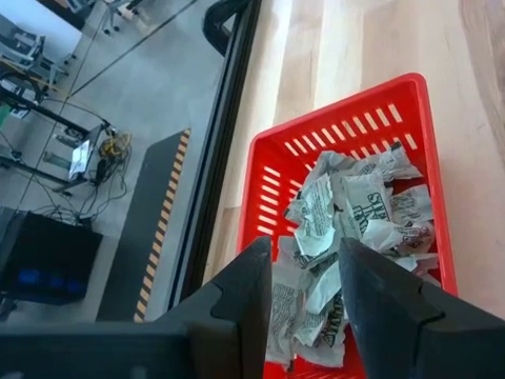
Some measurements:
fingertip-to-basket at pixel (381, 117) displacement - right 0.051 meters / up 0.029 meters / forward 0.103 meters
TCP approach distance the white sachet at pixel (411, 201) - 0.082 meters
